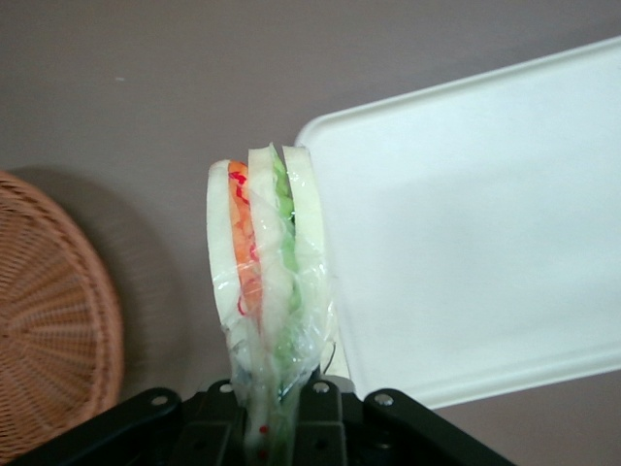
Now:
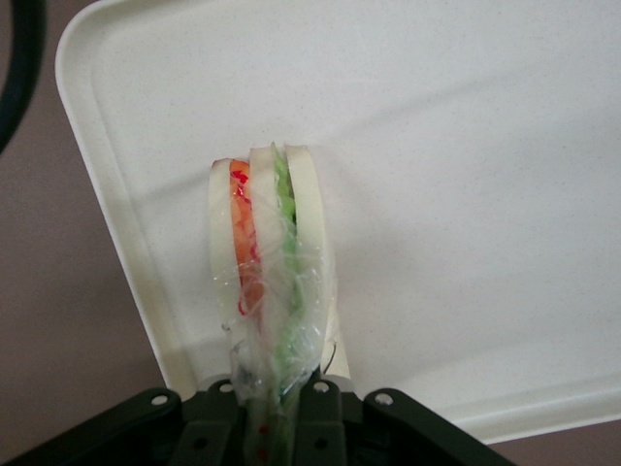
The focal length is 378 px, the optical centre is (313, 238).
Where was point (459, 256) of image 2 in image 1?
[524, 262]
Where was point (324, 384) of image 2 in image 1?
on the gripper
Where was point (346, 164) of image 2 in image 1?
[456, 205]
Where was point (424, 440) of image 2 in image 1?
on the gripper
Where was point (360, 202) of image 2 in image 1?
[464, 228]
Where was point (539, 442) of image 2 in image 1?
[582, 389]
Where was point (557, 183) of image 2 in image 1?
[581, 219]
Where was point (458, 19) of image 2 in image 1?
[520, 127]
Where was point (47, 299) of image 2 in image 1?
hidden
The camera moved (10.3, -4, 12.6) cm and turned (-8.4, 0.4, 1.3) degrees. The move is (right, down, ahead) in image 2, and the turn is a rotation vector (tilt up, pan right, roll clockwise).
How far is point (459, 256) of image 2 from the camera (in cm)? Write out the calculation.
Match in image 1: (524, 262)
Lens distortion: small
Corrected for the turn = (524, 262) rotated by (8.4, -0.4, -1.3) degrees = (521, 202)
Disparity in x = 521 − 459 = 62 px
Pixels from centre = 521 − 313 = 208 px
Depth = (focal length × move right − pixels from centre × move ahead) / disparity = (378 × 10.3 − 208 × 12.6) / 62 = (3893.4 − 2620.8) / 62 = 1272.6 / 62 = 20.5 cm
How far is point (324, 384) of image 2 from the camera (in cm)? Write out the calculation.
Match in image 1: it moves with the camera, so can't triangulate
Estimated depth ≈ 11.9 cm
